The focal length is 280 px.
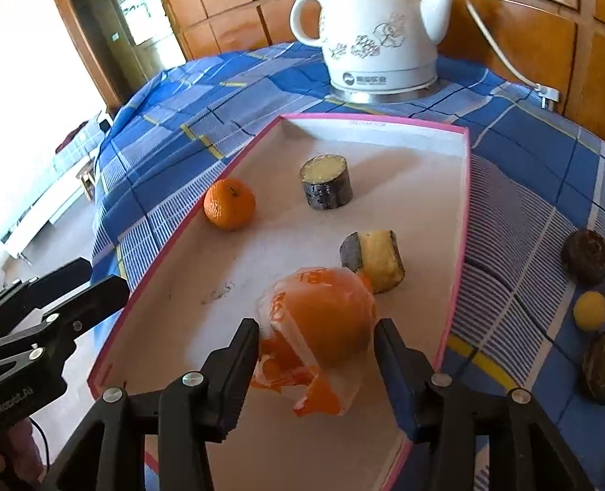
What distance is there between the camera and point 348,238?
16.1 centimetres

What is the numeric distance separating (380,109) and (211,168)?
0.21m

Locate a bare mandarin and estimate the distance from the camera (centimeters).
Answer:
(229, 204), 20.0 centimeters

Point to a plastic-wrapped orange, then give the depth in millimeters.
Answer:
(327, 319), 99 millimeters

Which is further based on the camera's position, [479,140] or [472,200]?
[479,140]

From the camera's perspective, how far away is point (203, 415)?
0.07 meters

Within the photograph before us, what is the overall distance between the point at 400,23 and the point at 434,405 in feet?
1.09

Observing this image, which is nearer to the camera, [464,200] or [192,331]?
[464,200]

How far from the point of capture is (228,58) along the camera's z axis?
2.217 ft

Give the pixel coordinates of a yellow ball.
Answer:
[590,310]

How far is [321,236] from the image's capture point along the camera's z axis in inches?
7.77

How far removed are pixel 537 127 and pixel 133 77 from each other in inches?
173.99

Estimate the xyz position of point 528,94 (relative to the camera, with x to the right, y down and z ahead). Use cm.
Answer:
(31.8, -21.8, 26.2)

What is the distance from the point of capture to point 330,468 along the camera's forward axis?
0.11 metres

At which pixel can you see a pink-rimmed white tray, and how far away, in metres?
(185, 342), 0.172 metres

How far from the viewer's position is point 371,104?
30.9 cm

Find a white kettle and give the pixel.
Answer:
(376, 30)

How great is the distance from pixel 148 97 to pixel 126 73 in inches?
140.78

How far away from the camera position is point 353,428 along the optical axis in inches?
4.67

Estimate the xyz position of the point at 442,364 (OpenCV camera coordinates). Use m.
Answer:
(0.072, 0.062, 0.125)

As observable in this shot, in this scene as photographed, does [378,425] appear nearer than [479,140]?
Yes

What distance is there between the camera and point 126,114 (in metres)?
0.61
